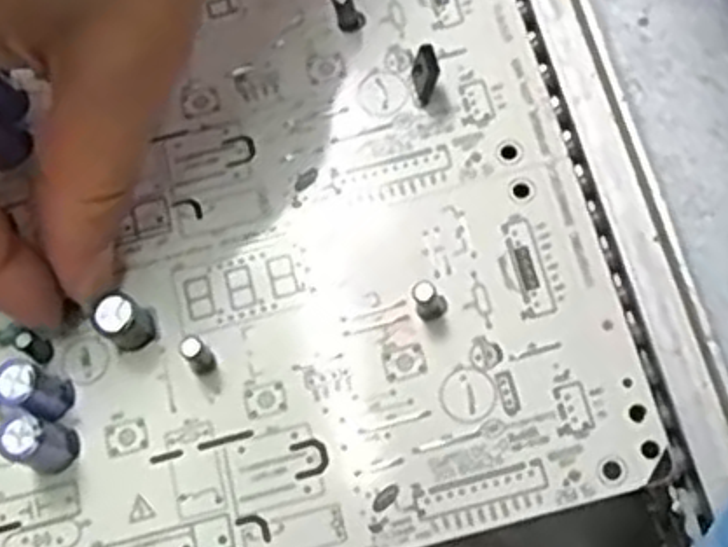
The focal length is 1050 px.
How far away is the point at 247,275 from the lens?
0.242 m

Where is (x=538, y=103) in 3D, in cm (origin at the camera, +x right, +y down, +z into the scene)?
(4.2, -4.0, 24.9)

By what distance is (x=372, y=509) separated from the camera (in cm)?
22.2

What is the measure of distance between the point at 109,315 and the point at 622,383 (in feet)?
0.368

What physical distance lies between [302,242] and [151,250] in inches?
1.41

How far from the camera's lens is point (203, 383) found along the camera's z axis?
235mm

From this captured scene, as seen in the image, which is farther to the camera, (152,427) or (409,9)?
(409,9)

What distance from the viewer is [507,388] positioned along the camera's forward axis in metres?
0.228

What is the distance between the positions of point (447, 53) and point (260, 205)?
5.9 cm

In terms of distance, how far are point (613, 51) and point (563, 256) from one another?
4.9 cm

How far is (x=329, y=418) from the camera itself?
229 millimetres

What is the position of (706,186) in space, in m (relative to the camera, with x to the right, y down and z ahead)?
(0.075, -0.019, 0.227)

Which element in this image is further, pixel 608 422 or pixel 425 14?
pixel 425 14

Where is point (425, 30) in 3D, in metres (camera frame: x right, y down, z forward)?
(0.015, -0.060, 0.258)

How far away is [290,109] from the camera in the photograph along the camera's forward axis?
255 mm

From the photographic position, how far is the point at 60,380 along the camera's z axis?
0.237 meters

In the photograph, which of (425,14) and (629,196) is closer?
(629,196)

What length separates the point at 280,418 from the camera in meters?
0.230

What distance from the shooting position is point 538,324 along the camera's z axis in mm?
232

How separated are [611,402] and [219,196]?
0.336 ft

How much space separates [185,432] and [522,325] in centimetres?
7.8
